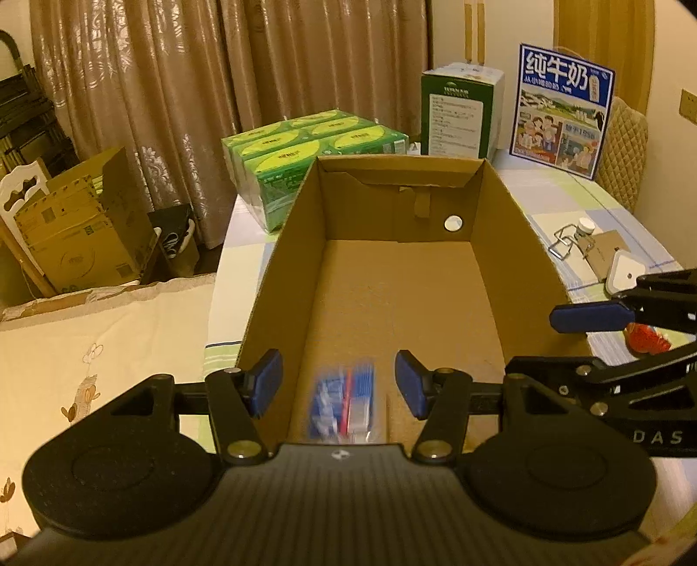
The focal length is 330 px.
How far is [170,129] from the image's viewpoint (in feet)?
4.183

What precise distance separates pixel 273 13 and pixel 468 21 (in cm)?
76.7

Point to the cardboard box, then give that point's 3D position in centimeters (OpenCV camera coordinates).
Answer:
(501, 244), at (17.1, -3.5, 31.7)

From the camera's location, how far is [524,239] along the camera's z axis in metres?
0.258

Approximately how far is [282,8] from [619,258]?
56.71 inches

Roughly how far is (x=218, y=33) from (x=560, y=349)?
1482mm

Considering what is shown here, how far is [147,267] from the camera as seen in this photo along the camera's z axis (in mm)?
1001

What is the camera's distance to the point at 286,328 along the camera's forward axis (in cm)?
26.4

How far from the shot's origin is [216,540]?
0.035 meters

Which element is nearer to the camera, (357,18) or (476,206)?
(476,206)

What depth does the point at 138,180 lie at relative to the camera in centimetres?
136.9

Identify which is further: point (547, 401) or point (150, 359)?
point (150, 359)

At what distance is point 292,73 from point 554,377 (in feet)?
4.856

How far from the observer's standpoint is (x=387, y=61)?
1198 mm

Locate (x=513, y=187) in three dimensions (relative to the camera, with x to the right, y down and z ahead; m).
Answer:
(0.334, -0.173, 0.553)

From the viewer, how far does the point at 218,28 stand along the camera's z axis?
979mm

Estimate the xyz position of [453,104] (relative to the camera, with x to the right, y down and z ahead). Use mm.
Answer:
(187, -287, 465)
